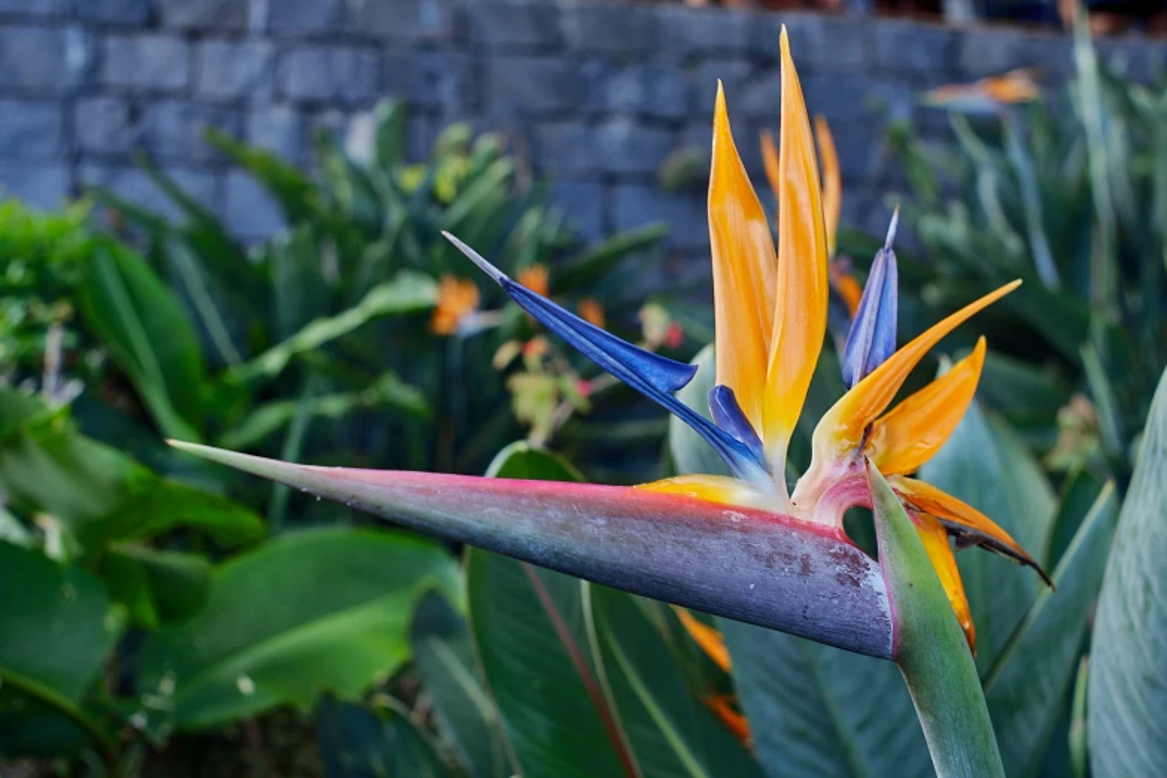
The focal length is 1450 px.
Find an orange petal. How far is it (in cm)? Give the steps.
Pixel: (795, 270)
Endpoints: (780, 470), (783, 29)
Size in pixels = √((783 - 780)² + (470 - 29)²) = 441 px
Real size ≈ 10.3 cm
Depth = focal length × real size / size in pixels = 1450 × 10.3 / 441 = 33.9 cm
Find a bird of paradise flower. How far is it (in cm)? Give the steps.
Pixel: (737, 431)
Endpoints: (188, 449), (981, 359)
Size in pixels = √((981 - 188)² + (449 - 359)²) = 798 px
Real size ≈ 18.3 cm
Depth = focal length × real size / size in pixels = 1450 × 18.3 / 798 = 33.3 cm
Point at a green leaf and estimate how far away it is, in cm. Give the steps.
Pixel: (295, 625)
Endpoints: (143, 699), (447, 556)
Size in pixels = √((447 - 143)² + (699 - 556)²) = 336 px
Real size ≈ 23.4 cm
Depth = focal length × real size / size in pixels = 1450 × 23.4 / 336 = 101.0 cm
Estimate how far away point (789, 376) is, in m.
0.343
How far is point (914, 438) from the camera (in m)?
0.356
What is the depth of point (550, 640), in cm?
52.1
